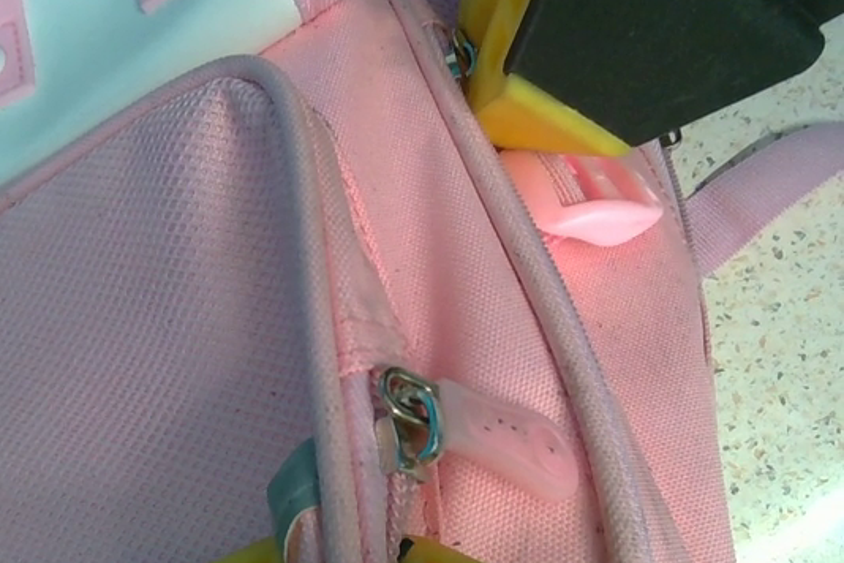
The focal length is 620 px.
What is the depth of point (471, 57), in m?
0.14
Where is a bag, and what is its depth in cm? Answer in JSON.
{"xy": [165, 282], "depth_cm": 11.9}
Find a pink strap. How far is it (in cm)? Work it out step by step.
Pixel: (743, 200)
Endpoints: (743, 161), (782, 211)
Size in the image = √((782 − 743)² + (211 − 161)²) = 63 px
Real size ≈ 2.2 cm
Depth = focal length × real size / size in the image = 620 × 2.2 / 63 = 21.7 cm
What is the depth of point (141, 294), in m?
0.12
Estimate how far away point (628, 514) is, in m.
0.09
